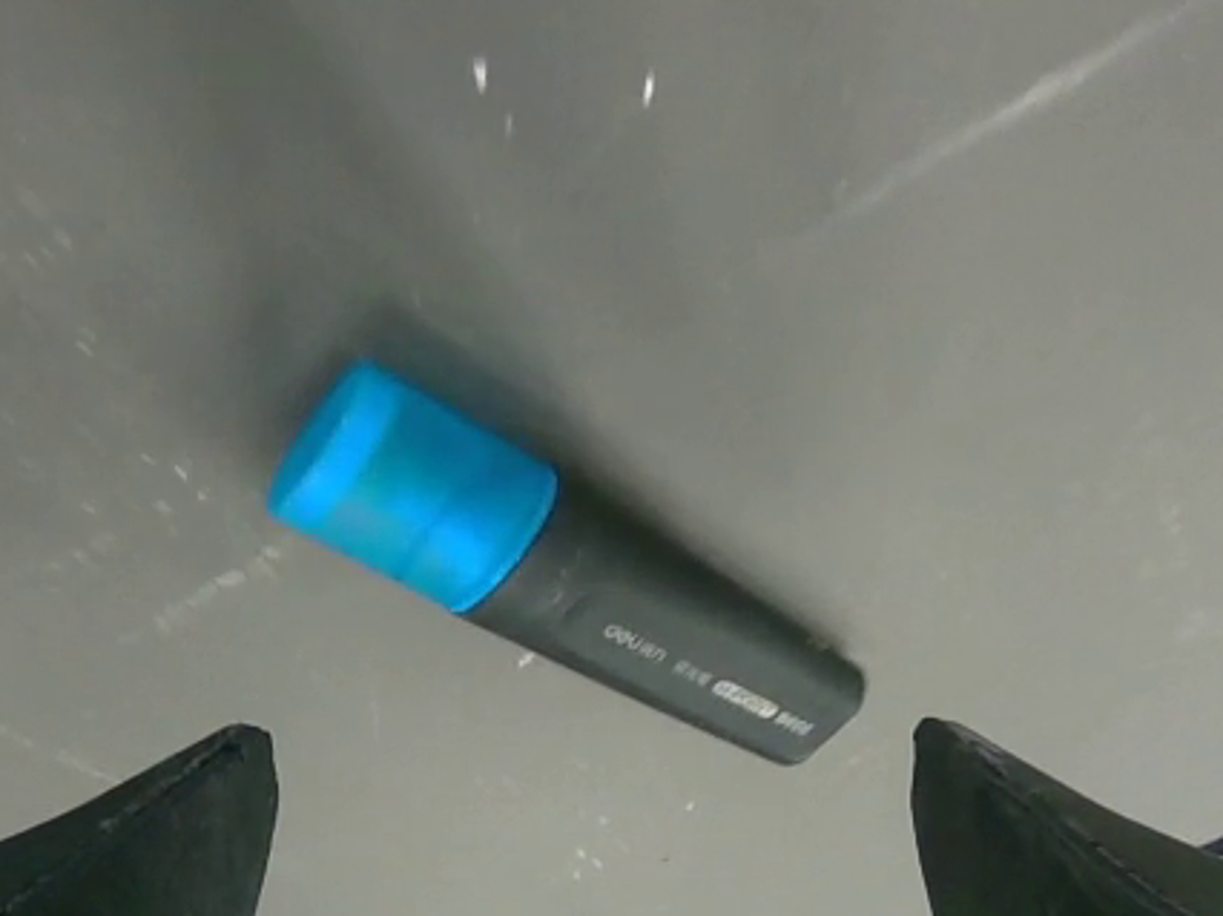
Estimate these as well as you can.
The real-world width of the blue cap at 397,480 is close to 1.3 in.
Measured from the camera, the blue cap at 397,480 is 5.9 in away.
